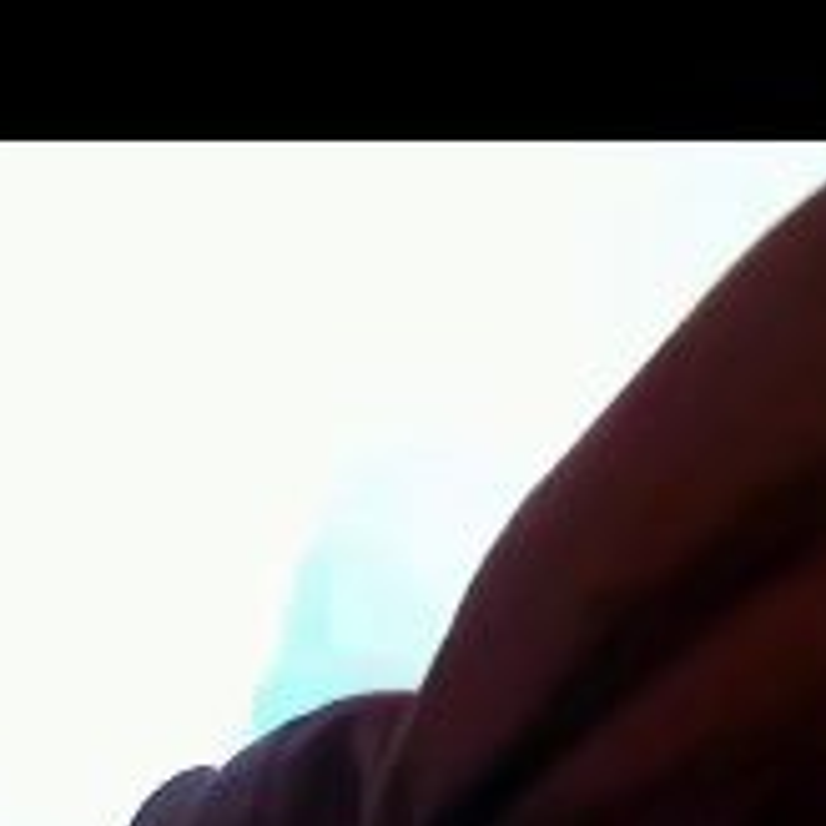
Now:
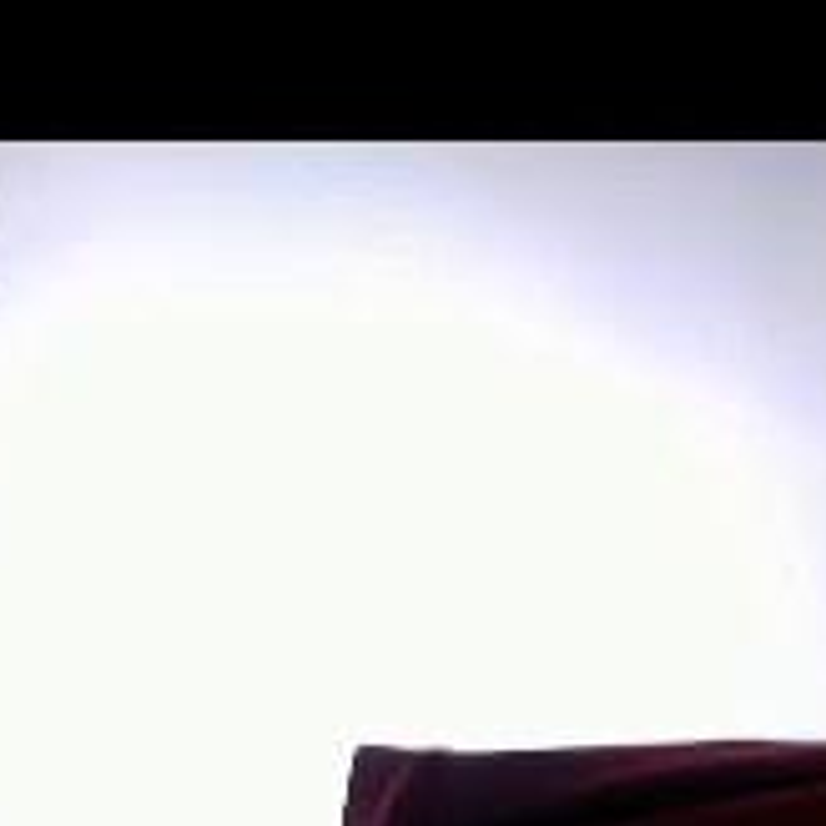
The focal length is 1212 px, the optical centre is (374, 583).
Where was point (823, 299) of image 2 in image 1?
out of view
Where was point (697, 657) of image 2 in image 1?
[345, 246]
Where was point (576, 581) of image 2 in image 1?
[150, 170]
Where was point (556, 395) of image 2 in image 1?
out of view
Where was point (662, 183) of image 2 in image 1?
out of view
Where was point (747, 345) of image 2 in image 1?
out of view
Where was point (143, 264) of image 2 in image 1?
out of view
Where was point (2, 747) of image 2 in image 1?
out of view
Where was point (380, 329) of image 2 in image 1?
out of view
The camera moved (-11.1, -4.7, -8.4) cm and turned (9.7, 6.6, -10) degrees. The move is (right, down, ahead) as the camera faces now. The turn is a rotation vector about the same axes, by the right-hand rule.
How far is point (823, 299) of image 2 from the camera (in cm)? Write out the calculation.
Match in image 1: out of view, so can't triangulate
Depth ≈ 31.8 cm
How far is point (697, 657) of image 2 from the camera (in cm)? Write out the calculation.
Match in image 1: (345, 246)
Lens distortion: small
Without the rotation = (345, 246) rotated by (-9.7, -6.6, 10) degrees = (248, 445)
Disparity in x = 248 - 697 = -449 px
Pixels from centre = 248 - 374 = -126 px
Depth = (focal length × move right - pixels from centre × move ahead) / disparity = (1212 × (-11.1) - (-126) × (-8.4)) / (-449) = (-13453.2 - 1058.4) / (-449) = -14511.6 / (-449) = 32.3 cm
